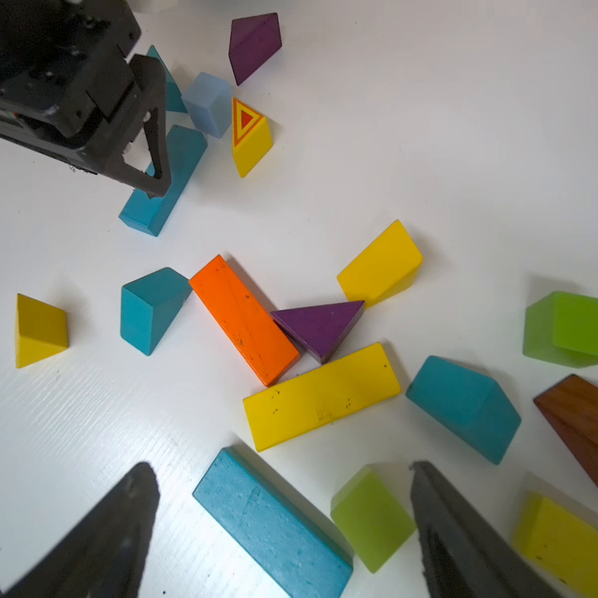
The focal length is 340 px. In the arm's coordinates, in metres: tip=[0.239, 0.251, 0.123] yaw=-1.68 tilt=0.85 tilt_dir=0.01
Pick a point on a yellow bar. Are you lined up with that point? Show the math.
Yellow bar: pixel (298, 405)
Going straight down, the gripper lands at: (304, 460)
Gap right in the image ~ -0.002 m
Gap up in the image ~ 0.028 m
Image right, in the arm's axes = (cos(yaw), sin(yaw)) = (cos(-1.68), sin(-1.68)) = (-0.109, -0.994)
Image up, in the arm's axes = (-sin(yaw), cos(yaw)) = (0.994, -0.109)
Move = gap right * image right + gap up * image up = -0.002 * (-0.109, -0.994) + 0.028 * (0.994, -0.109) = (0.028, -0.001) m
Target = tip + move = (0.239, 0.251) + (0.028, -0.001) = (0.267, 0.250) m
Length of the move = sqrt(0.028**2 + (-0.001)**2) = 0.028 m
Lined up (within 0.02 m)? 0.028 >= 0.02, so no
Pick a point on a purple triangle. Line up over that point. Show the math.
Purple triangle: pixel (318, 327)
Going straight down, the gripper lands at: (304, 460)
Gap right in the image ~ 0.012 m
Gap up in the image ~ 0.069 m
Image right, in the arm's axes = (cos(yaw), sin(yaw)) = (cos(-1.68), sin(-1.68)) = (-0.109, -0.994)
Image up, in the arm's axes = (-sin(yaw), cos(yaw)) = (0.994, -0.109)
Move = gap right * image right + gap up * image up = 0.012 * (-0.109, -0.994) + 0.069 * (0.994, -0.109) = (0.067, -0.019) m
Target = tip + move = (0.239, 0.251) + (0.067, -0.019) = (0.306, 0.232) m
Length of the move = sqrt(0.067**2 + (-0.019)**2) = 0.070 m
Lined up before the move (within 0.02 m)? 0.070 >= 0.02, so no
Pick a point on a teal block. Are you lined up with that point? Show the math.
Teal block: pixel (455, 393)
Going straight down, the gripper lands at: (304, 460)
Gap right in the image ~ 0.085 m
Gap up in the image ~ 0.034 m
Image right, in the arm's axes = (cos(yaw), sin(yaw)) = (cos(-1.68), sin(-1.68)) = (-0.109, -0.994)
Image up, in the arm's axes = (-sin(yaw), cos(yaw)) = (0.994, -0.109)
Move = gap right * image right + gap up * image up = 0.085 * (-0.109, -0.994) + 0.034 * (0.994, -0.109) = (0.025, -0.088) m
Target = tip + move = (0.239, 0.251) + (0.025, -0.088) = (0.264, 0.163) m
Length of the move = sqrt(0.025**2 + (-0.088)**2) = 0.091 m
Lined up (within 0.02 m)? 0.091 >= 0.02, so no
